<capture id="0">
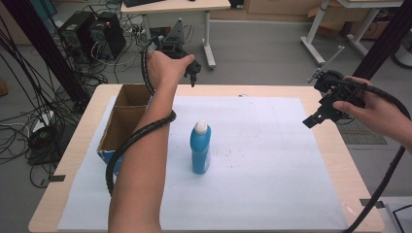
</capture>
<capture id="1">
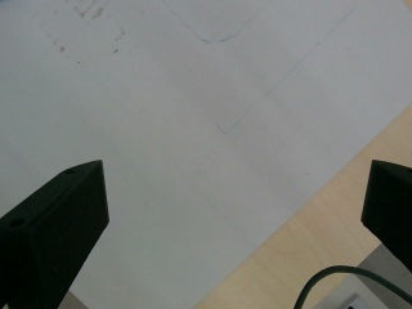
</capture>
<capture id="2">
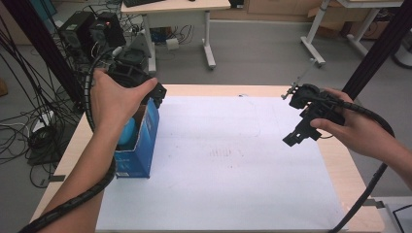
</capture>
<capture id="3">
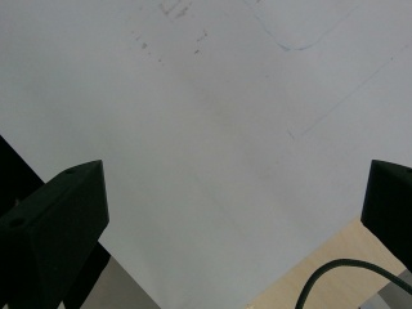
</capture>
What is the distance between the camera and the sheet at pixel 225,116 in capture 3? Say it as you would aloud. Thirty-four centimetres.
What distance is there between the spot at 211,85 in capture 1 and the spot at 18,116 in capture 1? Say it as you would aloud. Twenty-three centimetres.
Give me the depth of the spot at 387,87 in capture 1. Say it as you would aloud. Thirty-four centimetres.
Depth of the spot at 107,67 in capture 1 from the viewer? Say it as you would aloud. Thirty-two centimetres.
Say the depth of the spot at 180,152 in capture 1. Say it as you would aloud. Thirty-three centimetres.
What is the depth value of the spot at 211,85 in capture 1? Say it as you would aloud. Thirty-three centimetres.
